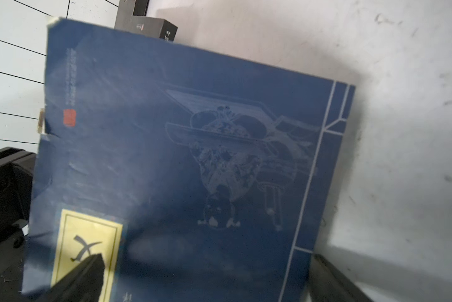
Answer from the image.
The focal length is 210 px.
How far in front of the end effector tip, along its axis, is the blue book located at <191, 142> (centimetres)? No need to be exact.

2

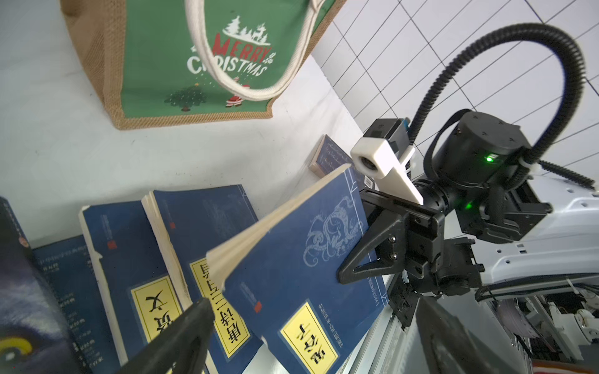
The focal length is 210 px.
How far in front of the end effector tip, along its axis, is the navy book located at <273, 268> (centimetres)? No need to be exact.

5

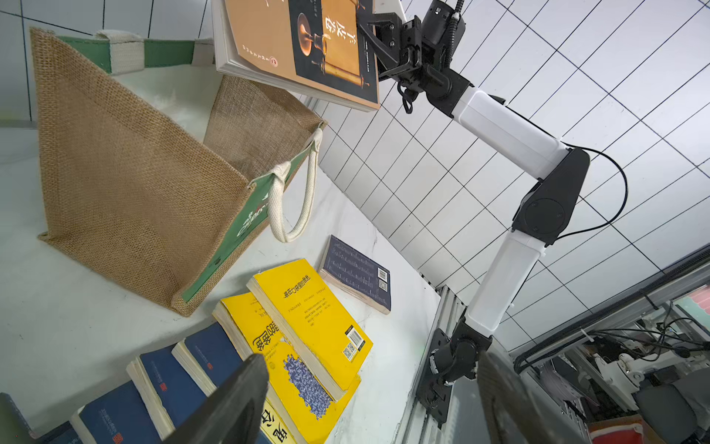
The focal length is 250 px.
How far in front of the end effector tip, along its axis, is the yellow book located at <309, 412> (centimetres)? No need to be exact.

12

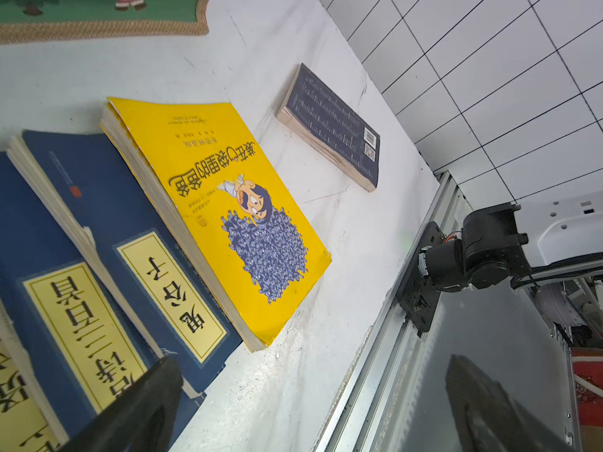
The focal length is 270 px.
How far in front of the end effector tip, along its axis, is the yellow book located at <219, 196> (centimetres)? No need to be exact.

16

